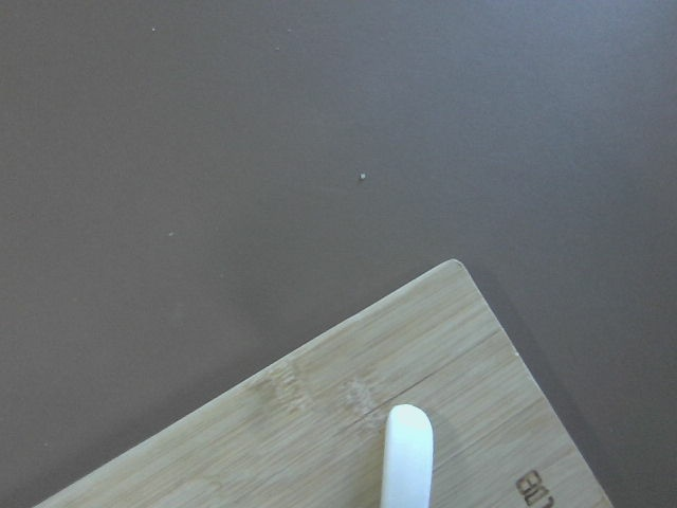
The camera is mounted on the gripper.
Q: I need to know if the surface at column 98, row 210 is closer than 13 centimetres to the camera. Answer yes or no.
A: No
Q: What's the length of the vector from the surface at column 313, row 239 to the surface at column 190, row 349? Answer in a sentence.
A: The distance separating the surface at column 313, row 239 and the surface at column 190, row 349 is roughly 6.7 centimetres.
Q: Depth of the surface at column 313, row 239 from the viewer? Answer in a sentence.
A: The z-distance from the camera to the surface at column 313, row 239 is 21.0 centimetres.
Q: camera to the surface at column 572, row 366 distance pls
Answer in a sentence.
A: The distance between the lens and the surface at column 572, row 366 is 21.2 centimetres.
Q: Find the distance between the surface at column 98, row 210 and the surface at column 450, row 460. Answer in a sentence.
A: Between the surface at column 98, row 210 and the surface at column 450, row 460, the distance is 17.1 centimetres.
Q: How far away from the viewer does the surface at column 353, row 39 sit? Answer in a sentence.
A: Along the camera's viewing axis, the surface at column 353, row 39 is 22.6 centimetres out.
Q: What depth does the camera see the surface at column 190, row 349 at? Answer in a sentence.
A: The range from the camera to the surface at column 190, row 349 is 19.8 centimetres.
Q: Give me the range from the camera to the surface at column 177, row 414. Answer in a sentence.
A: In camera coordinates, the surface at column 177, row 414 has a depth of 19.3 centimetres.
